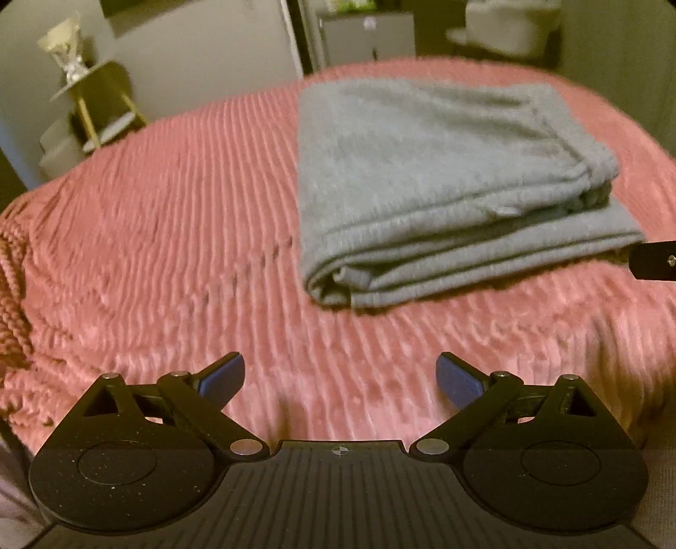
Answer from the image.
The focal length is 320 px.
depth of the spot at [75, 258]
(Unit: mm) Somewhere near 314 millimetres.
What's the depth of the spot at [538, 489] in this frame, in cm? Looks like 4 centimetres.
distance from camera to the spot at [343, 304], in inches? Estimated at 9 inches.
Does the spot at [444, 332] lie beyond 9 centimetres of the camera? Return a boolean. true
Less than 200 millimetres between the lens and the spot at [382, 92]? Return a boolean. false
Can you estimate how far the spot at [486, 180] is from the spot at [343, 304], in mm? About 134 millimetres apart.
